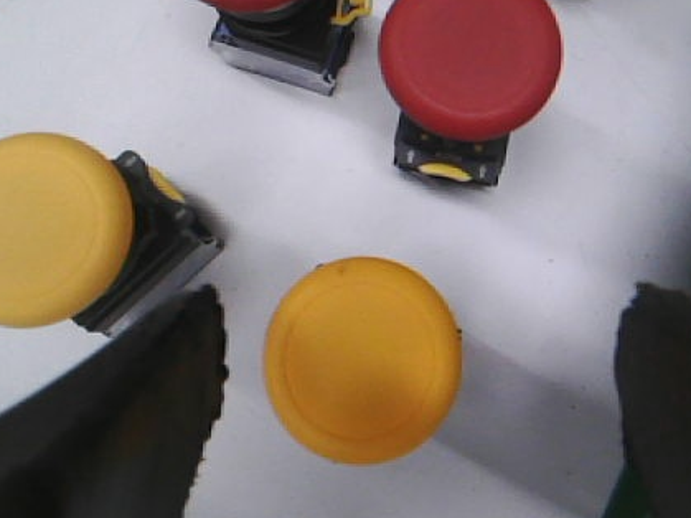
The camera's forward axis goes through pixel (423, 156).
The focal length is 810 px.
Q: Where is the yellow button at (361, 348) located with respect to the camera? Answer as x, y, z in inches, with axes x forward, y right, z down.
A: (6.1, -0.5, 1.4)
